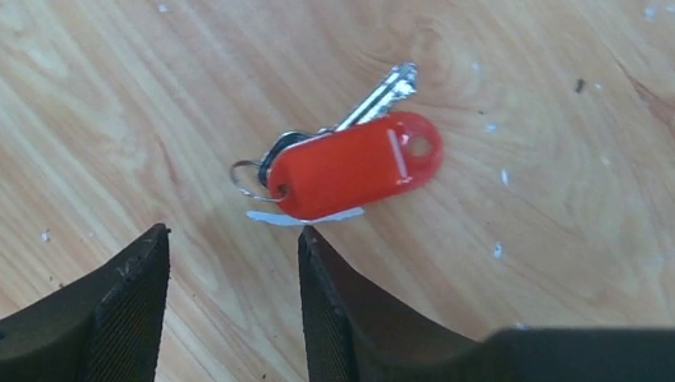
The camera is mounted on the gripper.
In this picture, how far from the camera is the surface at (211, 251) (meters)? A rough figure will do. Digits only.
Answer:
0.17
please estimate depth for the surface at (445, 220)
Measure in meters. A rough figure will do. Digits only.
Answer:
0.16
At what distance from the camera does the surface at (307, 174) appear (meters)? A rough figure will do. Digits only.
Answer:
0.15
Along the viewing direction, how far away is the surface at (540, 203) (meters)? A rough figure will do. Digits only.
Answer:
0.16
